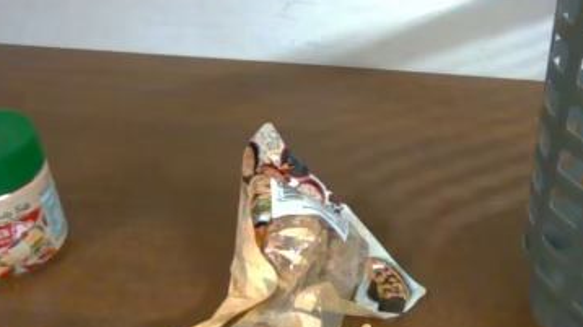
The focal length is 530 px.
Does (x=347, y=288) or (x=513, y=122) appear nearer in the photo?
(x=347, y=288)

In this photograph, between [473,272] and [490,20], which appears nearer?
[473,272]

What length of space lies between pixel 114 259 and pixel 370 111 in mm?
282

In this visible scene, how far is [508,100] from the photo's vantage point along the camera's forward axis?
55.6cm

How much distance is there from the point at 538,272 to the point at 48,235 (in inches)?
11.62

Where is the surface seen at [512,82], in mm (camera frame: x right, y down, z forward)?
(261, -97, 597)

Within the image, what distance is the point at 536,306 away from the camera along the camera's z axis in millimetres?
297

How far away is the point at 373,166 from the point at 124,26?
13.88 inches

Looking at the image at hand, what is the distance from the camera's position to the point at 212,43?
632 millimetres

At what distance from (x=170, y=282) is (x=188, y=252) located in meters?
0.027

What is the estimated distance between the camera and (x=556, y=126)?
226 millimetres

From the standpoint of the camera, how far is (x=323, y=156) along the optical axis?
462mm

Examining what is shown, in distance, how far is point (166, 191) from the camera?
423mm

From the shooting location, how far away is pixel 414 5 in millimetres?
573

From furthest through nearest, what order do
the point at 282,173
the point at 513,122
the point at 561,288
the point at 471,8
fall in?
the point at 471,8 → the point at 513,122 → the point at 282,173 → the point at 561,288

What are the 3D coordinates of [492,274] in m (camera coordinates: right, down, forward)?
(0.136, 0.075, 0.340)

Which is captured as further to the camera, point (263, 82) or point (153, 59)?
point (153, 59)

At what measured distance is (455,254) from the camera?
0.358 m

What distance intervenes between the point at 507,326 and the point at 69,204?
316 millimetres

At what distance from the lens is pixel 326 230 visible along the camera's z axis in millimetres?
285

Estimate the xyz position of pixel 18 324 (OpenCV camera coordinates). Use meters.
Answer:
(-0.151, 0.091, 0.320)

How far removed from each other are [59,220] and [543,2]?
50.8 cm

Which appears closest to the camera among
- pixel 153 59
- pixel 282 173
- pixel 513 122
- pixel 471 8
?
pixel 282 173
